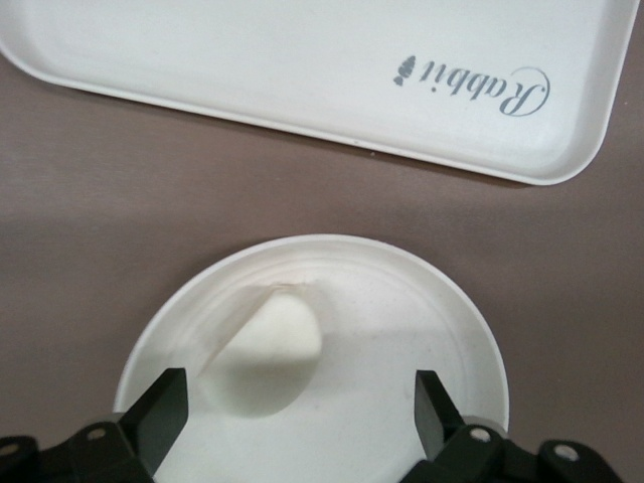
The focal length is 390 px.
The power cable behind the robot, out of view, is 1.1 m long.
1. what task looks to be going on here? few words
picking up or placing a pale rounded item
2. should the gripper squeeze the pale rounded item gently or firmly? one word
Gently
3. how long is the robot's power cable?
The power cable is 1.1 m long.
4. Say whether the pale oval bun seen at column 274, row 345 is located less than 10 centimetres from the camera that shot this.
no
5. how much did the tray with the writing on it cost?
can't tell from the photo
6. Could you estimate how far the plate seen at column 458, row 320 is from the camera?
19.7 centimetres
